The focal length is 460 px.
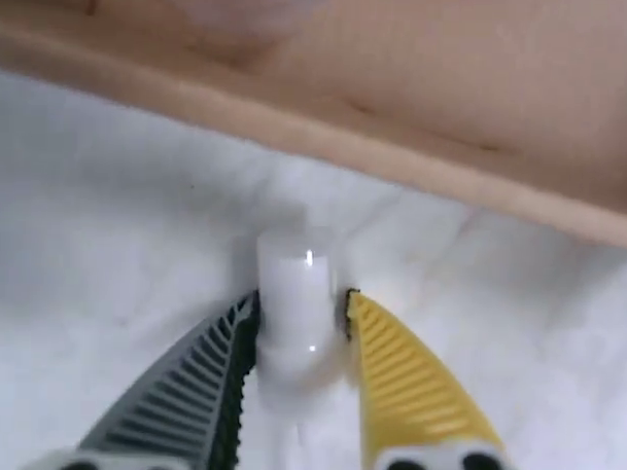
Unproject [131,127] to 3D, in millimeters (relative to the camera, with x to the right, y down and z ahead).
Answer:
(-42, -25, 108)

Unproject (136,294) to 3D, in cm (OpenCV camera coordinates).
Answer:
(-4.7, 1.6, 12.4)

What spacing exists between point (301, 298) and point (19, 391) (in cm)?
8.7

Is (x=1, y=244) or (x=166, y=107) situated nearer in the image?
(x=166, y=107)

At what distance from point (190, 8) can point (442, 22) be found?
0.06m

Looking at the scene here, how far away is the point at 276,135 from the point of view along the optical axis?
63mm

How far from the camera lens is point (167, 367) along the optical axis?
0.10m

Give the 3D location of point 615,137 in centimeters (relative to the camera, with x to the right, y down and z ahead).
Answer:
(7.6, -2.5, 11.8)

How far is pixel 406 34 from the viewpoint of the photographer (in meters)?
0.11

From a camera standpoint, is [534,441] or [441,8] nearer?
[441,8]

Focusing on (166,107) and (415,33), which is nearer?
(166,107)

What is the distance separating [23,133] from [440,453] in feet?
0.36

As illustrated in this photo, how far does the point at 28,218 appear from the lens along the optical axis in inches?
4.48

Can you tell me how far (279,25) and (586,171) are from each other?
0.279 ft

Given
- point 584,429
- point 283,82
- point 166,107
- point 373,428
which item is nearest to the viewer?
point 166,107

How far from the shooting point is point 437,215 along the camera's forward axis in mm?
121

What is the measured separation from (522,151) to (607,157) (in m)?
0.02

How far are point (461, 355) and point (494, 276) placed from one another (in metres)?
0.03

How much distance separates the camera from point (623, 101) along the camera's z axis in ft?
0.38

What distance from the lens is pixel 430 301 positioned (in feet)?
0.43

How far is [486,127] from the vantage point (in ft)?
0.38

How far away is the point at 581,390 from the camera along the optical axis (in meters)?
0.14

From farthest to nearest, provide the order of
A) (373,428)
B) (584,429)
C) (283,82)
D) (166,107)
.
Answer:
(584,429), (283,82), (373,428), (166,107)
